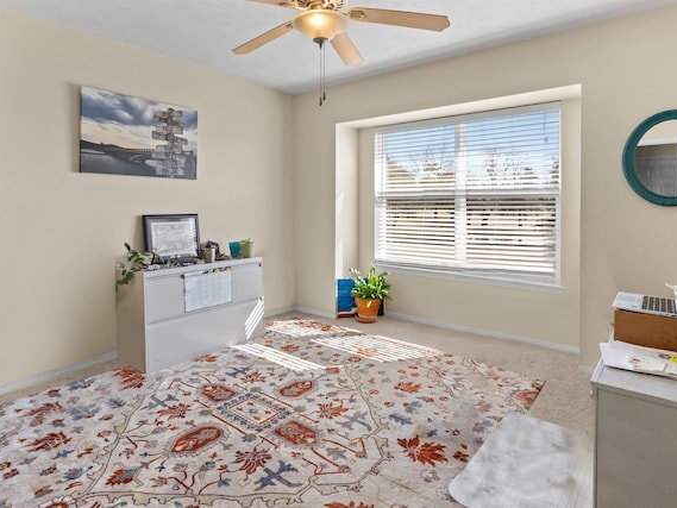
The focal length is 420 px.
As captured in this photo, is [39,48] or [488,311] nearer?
[39,48]

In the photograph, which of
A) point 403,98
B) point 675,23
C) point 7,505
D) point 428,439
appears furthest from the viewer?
point 403,98

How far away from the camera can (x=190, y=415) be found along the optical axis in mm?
2584

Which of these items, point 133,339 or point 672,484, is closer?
point 672,484

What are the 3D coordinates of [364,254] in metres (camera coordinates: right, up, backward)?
(0.33, 0.00, -5.20)

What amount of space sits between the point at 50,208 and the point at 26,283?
58 cm

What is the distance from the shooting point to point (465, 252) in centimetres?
438

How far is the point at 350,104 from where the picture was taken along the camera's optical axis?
181 inches

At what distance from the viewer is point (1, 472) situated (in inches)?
79.7

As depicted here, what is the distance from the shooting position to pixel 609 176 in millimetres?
3090

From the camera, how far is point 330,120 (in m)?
4.79

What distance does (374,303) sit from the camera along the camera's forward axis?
469 cm

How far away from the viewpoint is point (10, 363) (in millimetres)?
3015

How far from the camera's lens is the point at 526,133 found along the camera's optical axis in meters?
3.89

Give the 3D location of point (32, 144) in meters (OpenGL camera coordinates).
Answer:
(-2.23, 0.80, -3.05)

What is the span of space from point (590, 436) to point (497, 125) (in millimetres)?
2854

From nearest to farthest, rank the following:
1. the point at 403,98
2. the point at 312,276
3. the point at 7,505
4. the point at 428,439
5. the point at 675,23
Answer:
the point at 7,505 → the point at 428,439 → the point at 675,23 → the point at 403,98 → the point at 312,276

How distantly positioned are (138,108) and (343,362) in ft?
9.09

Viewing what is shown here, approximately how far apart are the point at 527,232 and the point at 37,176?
413 centimetres

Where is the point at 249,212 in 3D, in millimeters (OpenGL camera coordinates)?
(-994, 465, -4669)

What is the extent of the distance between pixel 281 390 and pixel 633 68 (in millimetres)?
3386

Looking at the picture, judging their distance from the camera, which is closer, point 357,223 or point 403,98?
point 403,98

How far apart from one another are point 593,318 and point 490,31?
236 cm
